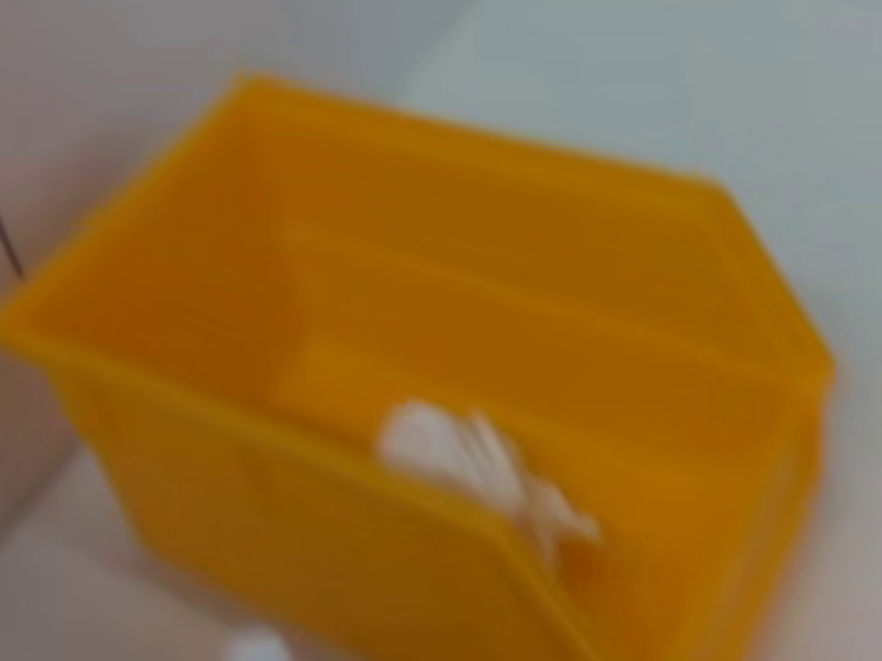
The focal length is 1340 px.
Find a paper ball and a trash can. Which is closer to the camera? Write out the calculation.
Paper ball: at (474, 463), depth: about 43.7 cm
Trash can: at (233, 326), depth: about 49.4 cm
Compare the depths: 43.7 < 49.4
Closer to the camera: paper ball
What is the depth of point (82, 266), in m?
0.424
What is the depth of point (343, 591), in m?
0.398
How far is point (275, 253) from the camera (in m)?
0.508
